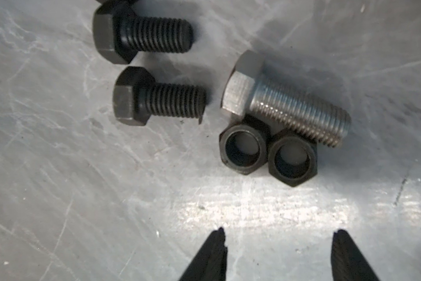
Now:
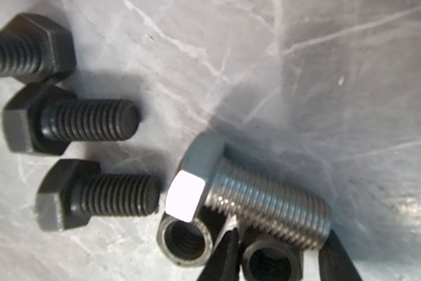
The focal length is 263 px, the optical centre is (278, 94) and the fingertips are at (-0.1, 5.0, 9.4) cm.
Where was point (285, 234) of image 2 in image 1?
[312, 133]
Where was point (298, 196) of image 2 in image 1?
[324, 104]
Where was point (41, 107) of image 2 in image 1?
[120, 19]
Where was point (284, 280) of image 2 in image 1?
[303, 173]
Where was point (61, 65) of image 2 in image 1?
out of view
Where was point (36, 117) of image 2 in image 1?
[117, 24]
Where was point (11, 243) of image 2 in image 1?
[70, 152]
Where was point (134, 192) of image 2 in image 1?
[189, 98]
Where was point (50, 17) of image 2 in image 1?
out of view
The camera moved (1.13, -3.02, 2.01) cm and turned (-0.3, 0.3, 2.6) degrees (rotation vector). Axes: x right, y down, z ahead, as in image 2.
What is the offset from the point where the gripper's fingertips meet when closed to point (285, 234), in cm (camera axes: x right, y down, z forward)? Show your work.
Same point in image 1: (312, 133)
Lens distortion: small
Without the rotation = (312, 133) rotated by (0.3, -0.3, -2.6) degrees = (312, 130)
Disparity in y = 130 - 234 = -104 px
Pixels from centre = 130 - 94 = 36 px
Depth = (focal length * move down - pixels from centre * move ahead) / disparity = (263 * (-3.02) - 36 * 2.01) / (-104) = (-794.26 - 72.36) / (-104) = -866.62 / (-104) = 8.3 cm
Right of the camera ~ 0.2 cm
Down from the camera ~ 4.2 cm
From the fingertips = (right, down, depth) - fingertips = (0.2, 4.2, 8.3) - (-0.1, 5.0, 9.4) = (0.3, -0.8, -1.1) cm
Between the fingers? maybe
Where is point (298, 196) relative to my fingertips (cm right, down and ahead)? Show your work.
Same point in image 1: (324, 104)
Lens distortion: small
Without the rotation = (324, 104) rotated by (0.3, -0.3, -2.6) degrees = (323, 101)
Disparity in y = 101 - 196 = -95 px
Pixels from centre = 101 - 94 = 7 px
Depth = (focal length * move down - pixels from centre * move ahead) / disparity = (263 * (-3.02) - 7 * 2.01) / (-95) = (-794.26 - 14.07) / (-95) = -808.33 / (-95) = 8.5 cm
Right of the camera ~ 0.6 cm
Down from the camera ~ 3.1 cm
From the fingertips = (right, down, depth) - fingertips = (0.6, 3.1, 8.5) - (-0.1, 5.0, 9.4) = (0.7, -1.9, -0.9) cm
Between the fingers? no
